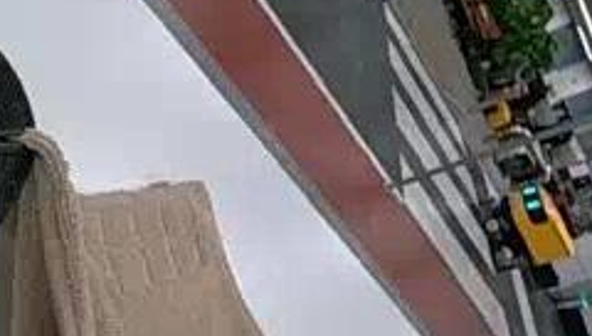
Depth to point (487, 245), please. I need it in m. approximately 5.98 m
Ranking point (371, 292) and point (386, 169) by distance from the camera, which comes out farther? point (386, 169)
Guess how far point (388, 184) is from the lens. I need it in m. approximately 3.76 m
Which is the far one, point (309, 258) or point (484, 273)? point (484, 273)
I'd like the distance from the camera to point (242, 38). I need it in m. approximately 2.65 m
